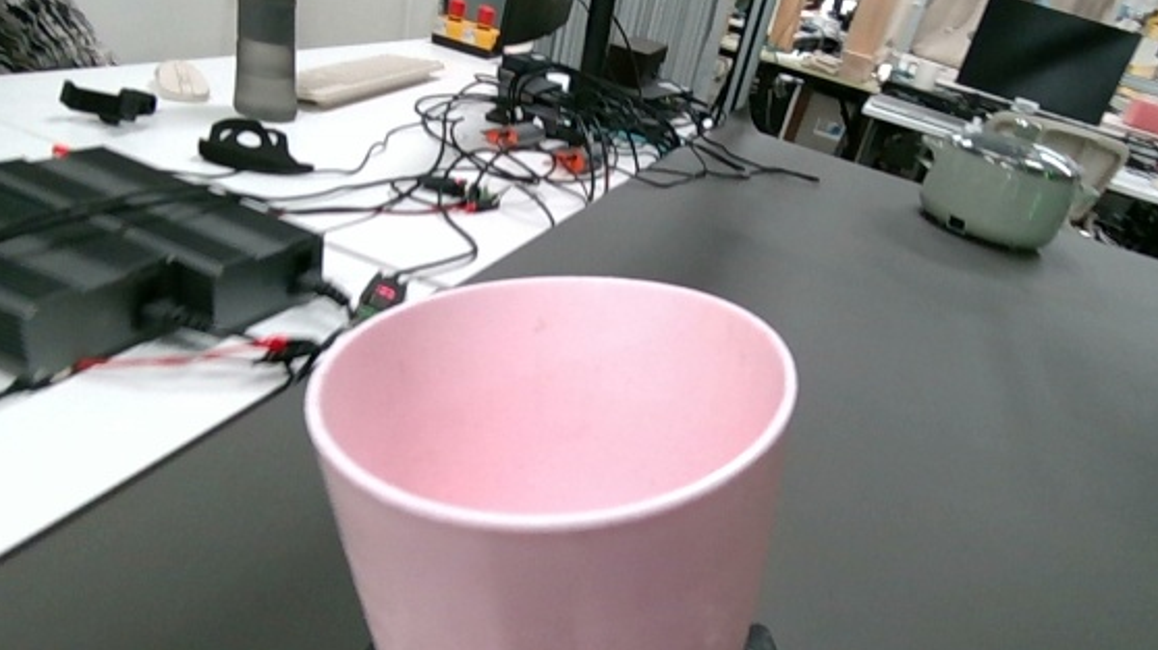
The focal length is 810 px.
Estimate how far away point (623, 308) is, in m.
0.14
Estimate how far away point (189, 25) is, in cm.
241.6
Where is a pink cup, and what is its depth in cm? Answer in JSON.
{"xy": [550, 449], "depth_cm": 15.2}
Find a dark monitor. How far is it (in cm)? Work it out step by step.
Location: (1044, 55)
Edge pixels: (974, 36), (1119, 81)
Apparent size = sqrt((1119 - 974)^2 + (81 - 36)^2) = 152 px
Physical size: about 52.2 cm
Depth = focal length * physical size / apparent size = 810 * 52.2 / 152 = 278.2 cm
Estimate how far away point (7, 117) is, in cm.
87.9
